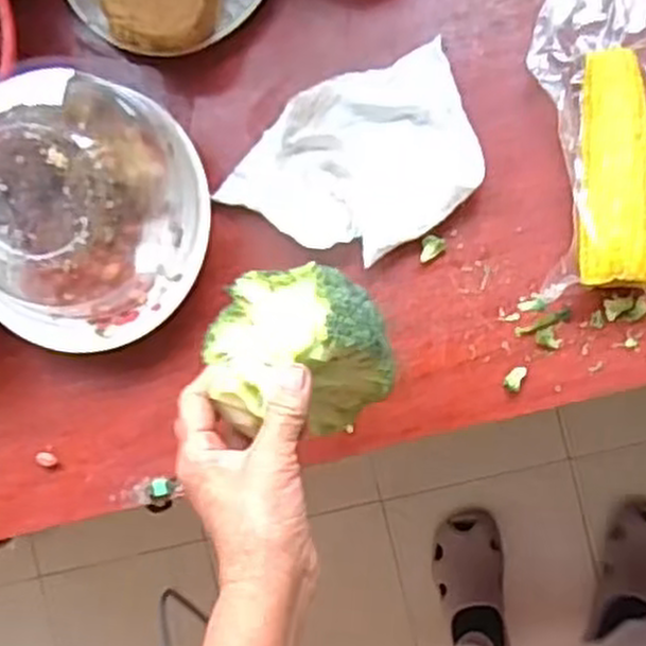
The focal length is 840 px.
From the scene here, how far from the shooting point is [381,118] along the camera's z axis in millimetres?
613

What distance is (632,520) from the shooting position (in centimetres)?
116.8

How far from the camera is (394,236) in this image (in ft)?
1.943

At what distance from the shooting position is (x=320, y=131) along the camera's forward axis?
24.39 inches

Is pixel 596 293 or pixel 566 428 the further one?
pixel 566 428

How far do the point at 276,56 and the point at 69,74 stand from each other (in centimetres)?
15.1

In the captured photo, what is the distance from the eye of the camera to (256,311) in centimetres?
50.2

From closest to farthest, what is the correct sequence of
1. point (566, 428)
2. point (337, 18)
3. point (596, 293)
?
point (596, 293) < point (337, 18) < point (566, 428)

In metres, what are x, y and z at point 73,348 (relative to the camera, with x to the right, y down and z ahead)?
(-0.178, 0.021, 0.614)

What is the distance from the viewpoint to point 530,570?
1233 mm

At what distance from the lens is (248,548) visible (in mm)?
402

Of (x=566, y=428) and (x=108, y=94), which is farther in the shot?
(x=566, y=428)

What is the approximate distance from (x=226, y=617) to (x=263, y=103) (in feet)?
1.270

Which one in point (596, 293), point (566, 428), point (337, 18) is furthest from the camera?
point (566, 428)

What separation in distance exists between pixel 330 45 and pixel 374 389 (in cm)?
28.1

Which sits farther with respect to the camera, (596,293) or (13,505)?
(13,505)

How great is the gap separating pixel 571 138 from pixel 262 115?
0.720ft

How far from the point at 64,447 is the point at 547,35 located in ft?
1.462

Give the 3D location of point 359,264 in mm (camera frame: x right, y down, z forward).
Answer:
(26, -39, 600)

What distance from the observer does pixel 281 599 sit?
15.58 inches

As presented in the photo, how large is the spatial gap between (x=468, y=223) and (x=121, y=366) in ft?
0.888

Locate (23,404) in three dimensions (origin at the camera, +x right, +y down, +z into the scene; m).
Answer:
(-0.224, 0.063, 0.638)

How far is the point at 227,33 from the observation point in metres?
0.634
